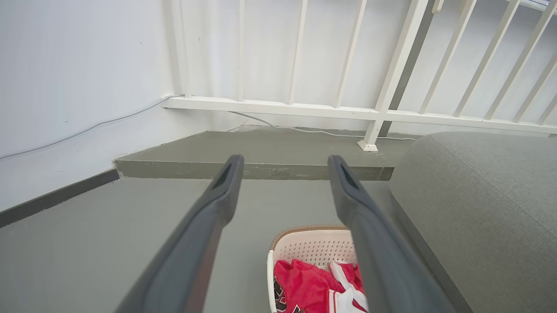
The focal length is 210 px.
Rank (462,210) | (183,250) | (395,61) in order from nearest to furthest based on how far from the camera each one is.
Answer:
(183,250), (462,210), (395,61)

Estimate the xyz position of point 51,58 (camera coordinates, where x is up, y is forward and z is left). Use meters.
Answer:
(0.221, 0.485, 0.552)

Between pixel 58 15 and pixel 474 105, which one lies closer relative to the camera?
pixel 58 15

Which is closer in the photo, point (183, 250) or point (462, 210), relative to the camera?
point (183, 250)

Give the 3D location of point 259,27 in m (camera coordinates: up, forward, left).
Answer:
(0.513, 0.885, 0.078)

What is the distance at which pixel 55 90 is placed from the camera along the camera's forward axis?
0.515m

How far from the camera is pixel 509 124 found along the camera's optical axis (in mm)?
955

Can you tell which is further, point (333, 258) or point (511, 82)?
point (511, 82)

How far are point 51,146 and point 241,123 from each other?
686mm

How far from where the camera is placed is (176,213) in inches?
25.61

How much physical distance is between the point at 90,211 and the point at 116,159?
0.593ft

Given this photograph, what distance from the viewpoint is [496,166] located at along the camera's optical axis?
44.1 cm

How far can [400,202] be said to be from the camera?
63.3cm

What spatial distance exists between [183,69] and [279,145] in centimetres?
46.2

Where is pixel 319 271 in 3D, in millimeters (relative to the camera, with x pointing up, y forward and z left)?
(-272, 466, -91)

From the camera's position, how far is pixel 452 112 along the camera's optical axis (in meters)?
1.014

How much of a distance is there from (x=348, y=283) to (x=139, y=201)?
0.654 meters

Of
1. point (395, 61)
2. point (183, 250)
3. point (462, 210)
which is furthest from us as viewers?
point (395, 61)

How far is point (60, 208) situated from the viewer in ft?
2.000

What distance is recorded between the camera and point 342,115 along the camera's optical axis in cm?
86.3

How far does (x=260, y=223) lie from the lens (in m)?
0.655

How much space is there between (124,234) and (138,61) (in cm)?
51.0

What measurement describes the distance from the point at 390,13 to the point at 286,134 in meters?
0.683
